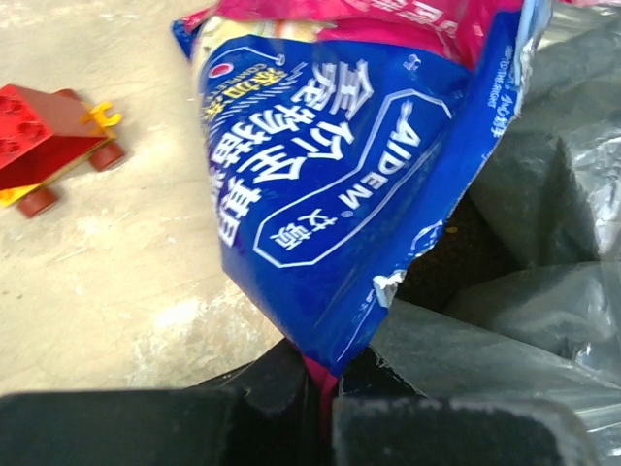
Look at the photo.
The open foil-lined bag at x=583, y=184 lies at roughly 16.5 centimeters from the camera.
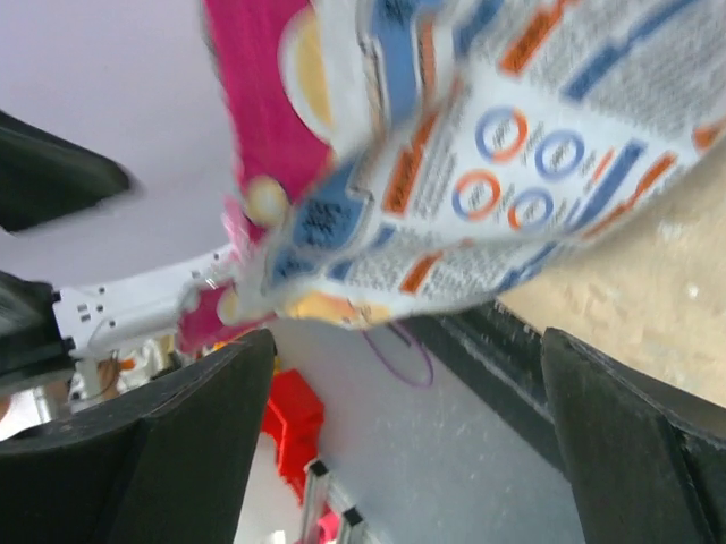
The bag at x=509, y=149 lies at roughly 22.3 centimeters from the camera.
